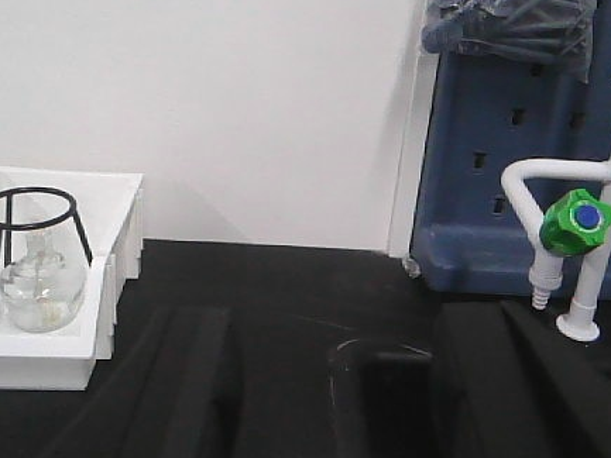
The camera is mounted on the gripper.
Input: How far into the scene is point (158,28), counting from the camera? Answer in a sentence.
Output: From the lens, point (158,28) is about 74.5 centimetres away.
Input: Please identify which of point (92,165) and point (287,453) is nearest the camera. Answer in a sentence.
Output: Out of point (92,165) and point (287,453), closest to the camera is point (287,453).
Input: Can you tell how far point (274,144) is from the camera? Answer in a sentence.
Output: Point (274,144) sits 81.0 centimetres from the camera.
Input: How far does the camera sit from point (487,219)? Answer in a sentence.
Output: The camera's distance to point (487,219) comes out to 82.5 centimetres.
